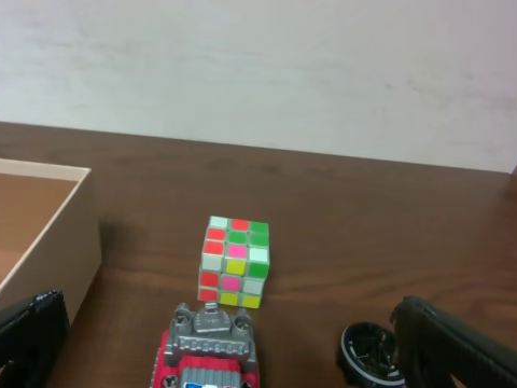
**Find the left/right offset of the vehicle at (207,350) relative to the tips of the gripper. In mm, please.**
Left: 11 mm.

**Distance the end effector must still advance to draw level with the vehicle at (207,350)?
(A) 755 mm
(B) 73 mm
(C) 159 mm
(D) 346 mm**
(B) 73 mm

